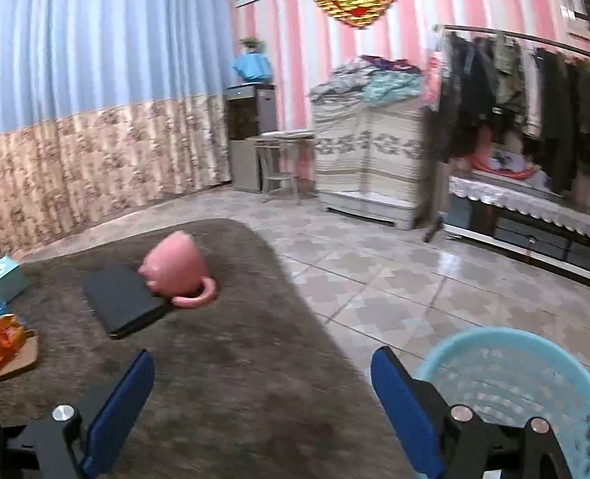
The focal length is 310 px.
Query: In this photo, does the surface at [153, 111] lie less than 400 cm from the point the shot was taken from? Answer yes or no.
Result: Yes
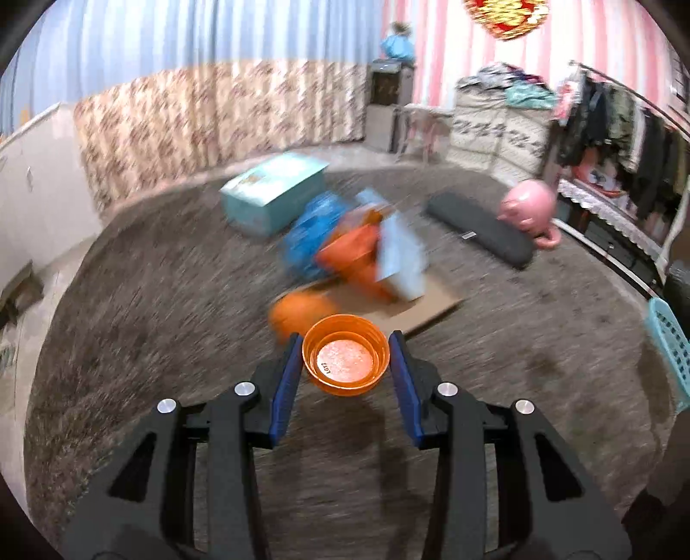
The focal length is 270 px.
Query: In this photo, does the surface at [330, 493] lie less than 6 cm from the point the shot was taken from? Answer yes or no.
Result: No
